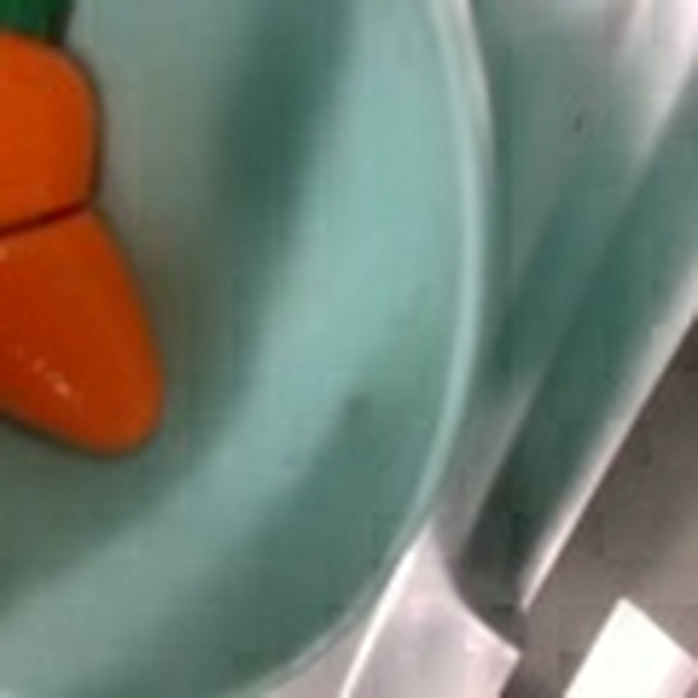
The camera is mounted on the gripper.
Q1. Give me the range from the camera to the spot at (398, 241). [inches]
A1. 4.8 inches

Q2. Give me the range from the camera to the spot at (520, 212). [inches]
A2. 4.8 inches

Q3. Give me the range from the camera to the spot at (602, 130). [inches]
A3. 4.4 inches

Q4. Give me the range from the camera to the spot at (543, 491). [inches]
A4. 5.0 inches

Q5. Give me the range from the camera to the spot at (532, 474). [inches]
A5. 5.0 inches

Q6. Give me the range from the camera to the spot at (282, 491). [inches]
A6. 5.3 inches

